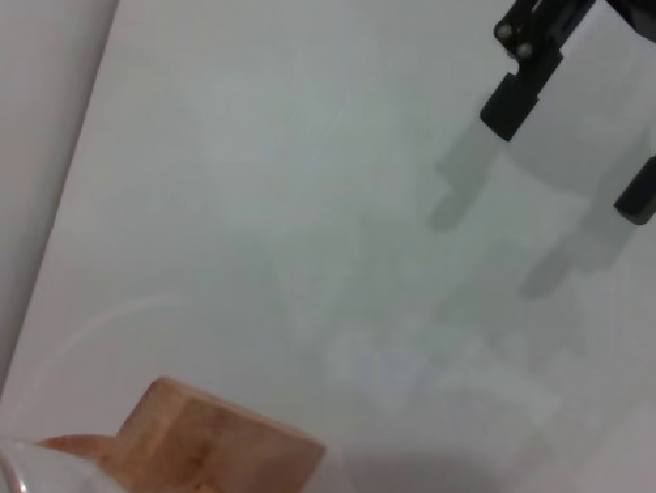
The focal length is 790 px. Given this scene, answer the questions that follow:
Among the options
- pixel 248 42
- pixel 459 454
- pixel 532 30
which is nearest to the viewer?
pixel 532 30

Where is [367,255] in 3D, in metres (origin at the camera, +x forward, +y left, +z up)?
(0.370, -0.019, -0.004)

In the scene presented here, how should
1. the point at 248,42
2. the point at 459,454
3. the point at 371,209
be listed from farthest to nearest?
the point at 248,42, the point at 371,209, the point at 459,454

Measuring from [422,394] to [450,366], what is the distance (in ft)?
0.055

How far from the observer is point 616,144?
1.155ft

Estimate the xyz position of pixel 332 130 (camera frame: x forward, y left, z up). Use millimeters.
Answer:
(398, -2, 58)

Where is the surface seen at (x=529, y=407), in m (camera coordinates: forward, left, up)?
(0.327, -0.083, -0.066)

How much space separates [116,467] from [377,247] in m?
0.196

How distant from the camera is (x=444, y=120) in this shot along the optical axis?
1.249ft

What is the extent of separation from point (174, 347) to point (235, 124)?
119 millimetres

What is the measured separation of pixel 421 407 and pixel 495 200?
0.324 ft

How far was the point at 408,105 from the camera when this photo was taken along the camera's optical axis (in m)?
0.389

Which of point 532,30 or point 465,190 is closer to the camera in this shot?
point 532,30

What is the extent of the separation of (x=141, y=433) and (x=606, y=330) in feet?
0.679

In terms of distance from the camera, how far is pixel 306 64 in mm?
415

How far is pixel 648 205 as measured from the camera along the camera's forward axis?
23.2 centimetres

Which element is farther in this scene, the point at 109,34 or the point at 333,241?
the point at 109,34

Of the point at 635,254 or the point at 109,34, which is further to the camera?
the point at 109,34

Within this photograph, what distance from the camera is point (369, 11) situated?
0.414m

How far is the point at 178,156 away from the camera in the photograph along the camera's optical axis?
420mm

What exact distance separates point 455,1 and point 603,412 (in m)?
0.211

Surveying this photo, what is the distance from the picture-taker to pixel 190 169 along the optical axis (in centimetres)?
41.6

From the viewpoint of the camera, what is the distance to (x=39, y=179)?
1.423 feet
